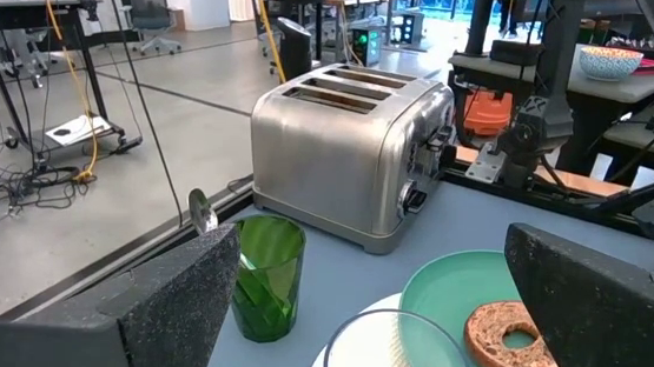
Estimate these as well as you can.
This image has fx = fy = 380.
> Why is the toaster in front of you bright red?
It isn't red; it's silver.
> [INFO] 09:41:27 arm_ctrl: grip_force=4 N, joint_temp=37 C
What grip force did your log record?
The log recorded a grip force of 4 N.
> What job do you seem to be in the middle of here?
Possibly toasting a bagel
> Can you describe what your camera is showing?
Between two dark gripper fingers, a tabletop holds a silver toaster, a green cup with a spoon, and plates with a piece of bagel, with a workshop-like room behind.
> I need to know if the spoon at pixel (200,211) is closer than 69 centimetres to the camera. True or false?
true
